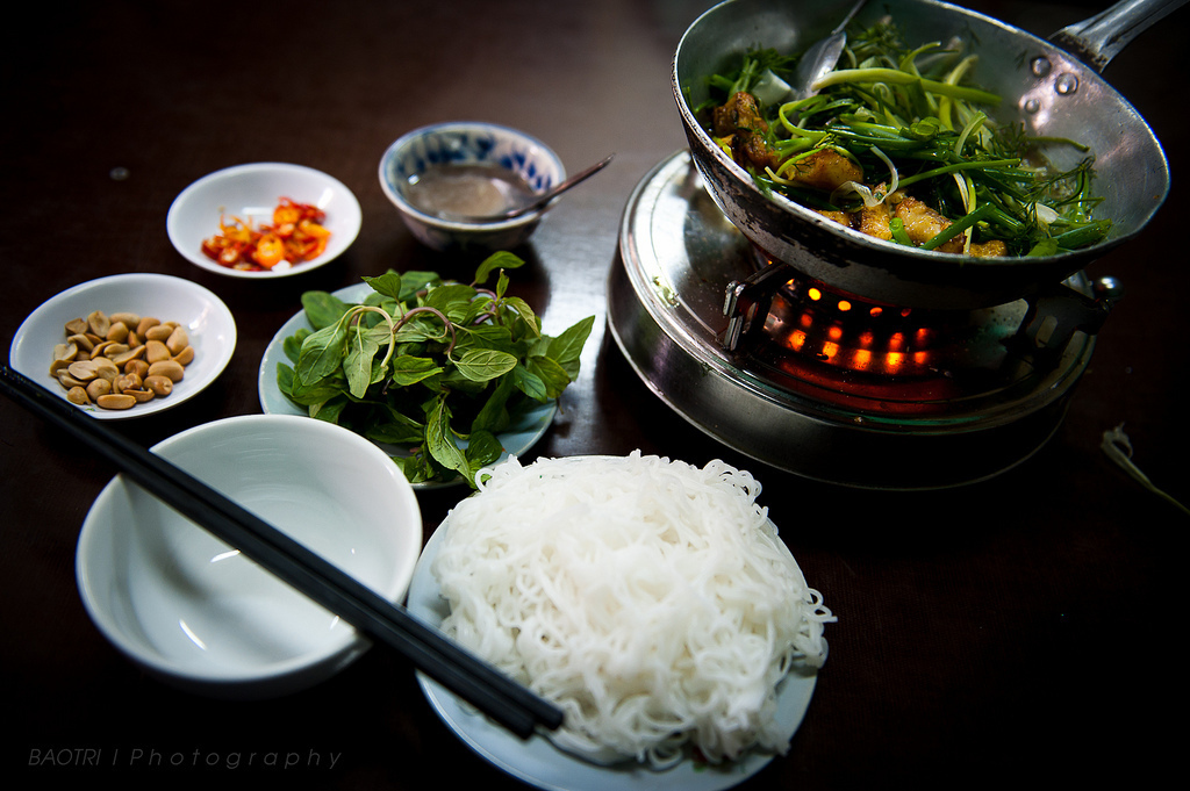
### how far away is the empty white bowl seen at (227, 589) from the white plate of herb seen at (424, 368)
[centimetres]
10.9 centimetres

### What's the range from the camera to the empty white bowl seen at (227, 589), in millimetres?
297 millimetres

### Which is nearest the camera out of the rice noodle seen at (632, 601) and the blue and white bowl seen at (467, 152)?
the rice noodle

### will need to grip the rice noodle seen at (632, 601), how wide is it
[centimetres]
13.4 centimetres

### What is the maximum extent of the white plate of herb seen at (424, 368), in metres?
0.132 metres

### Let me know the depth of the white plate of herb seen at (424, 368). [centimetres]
33.5 centimetres

